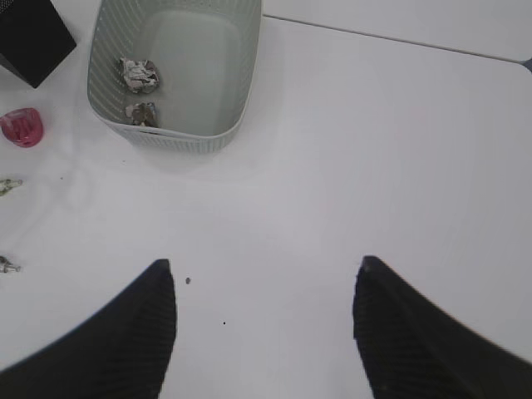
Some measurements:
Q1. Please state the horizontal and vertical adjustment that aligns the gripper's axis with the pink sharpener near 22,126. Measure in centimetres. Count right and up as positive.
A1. [-25.2, -5.4]

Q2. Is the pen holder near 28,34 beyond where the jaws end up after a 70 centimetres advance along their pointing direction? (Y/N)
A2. N

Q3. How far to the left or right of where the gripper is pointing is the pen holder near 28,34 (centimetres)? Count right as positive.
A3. -22.7

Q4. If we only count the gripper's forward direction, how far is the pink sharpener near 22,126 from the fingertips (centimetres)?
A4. 33.3

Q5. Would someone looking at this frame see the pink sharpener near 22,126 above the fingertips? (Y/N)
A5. Y

